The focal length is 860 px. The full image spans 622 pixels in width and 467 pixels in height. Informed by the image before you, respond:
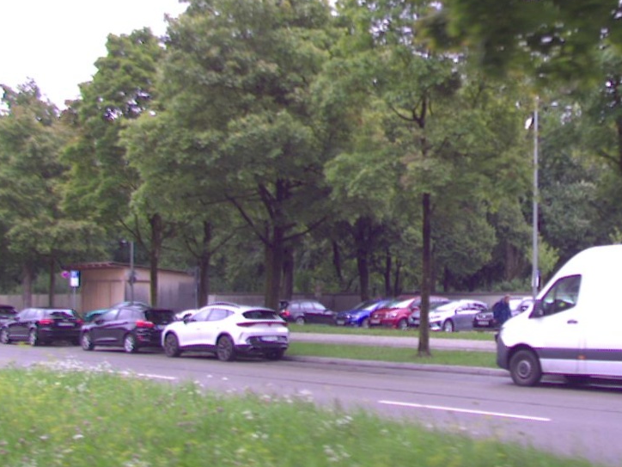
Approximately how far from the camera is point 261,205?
28056mm

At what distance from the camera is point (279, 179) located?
946 inches

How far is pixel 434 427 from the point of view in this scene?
10738mm

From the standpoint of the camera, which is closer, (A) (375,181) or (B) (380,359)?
(A) (375,181)

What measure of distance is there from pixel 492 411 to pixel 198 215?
1785 centimetres

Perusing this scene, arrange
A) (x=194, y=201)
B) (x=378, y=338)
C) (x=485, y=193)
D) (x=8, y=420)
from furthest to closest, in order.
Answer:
(x=378, y=338), (x=194, y=201), (x=485, y=193), (x=8, y=420)

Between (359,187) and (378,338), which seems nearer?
(359,187)

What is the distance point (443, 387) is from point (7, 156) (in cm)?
2729

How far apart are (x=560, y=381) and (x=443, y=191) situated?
598 cm

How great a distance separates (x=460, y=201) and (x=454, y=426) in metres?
9.85

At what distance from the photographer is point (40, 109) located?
63850 millimetres

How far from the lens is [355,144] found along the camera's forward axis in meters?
25.3

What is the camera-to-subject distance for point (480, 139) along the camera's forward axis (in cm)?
1999

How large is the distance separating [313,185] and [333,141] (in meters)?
3.15

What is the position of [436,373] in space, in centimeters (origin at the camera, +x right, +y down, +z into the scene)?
(302, 327, 2023)

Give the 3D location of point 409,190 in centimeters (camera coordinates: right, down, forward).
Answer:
(283, -119, 2432)

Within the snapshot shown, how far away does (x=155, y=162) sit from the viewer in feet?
86.4

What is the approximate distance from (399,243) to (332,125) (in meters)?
26.7

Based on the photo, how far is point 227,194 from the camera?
26.8m

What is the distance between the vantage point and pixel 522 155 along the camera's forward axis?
21580 mm

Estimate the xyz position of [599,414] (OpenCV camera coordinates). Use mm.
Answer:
(4267, 2609, 12111)

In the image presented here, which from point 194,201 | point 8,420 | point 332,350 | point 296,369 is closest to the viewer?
point 8,420

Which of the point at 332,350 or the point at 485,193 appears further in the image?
the point at 332,350
